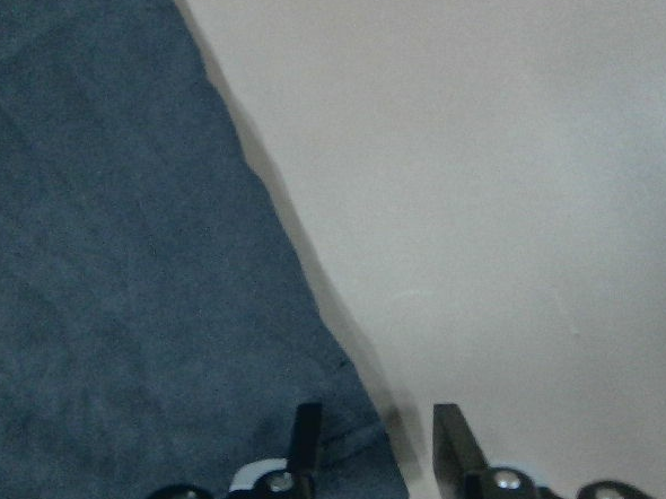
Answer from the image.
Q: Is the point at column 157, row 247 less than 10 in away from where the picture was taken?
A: Yes.
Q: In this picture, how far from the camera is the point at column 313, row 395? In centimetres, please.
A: 16.8 cm.
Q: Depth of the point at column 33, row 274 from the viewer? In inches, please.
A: 6.8 in.
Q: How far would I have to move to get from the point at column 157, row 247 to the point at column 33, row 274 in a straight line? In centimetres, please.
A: 4.2 cm.
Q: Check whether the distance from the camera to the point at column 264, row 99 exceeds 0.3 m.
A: No.
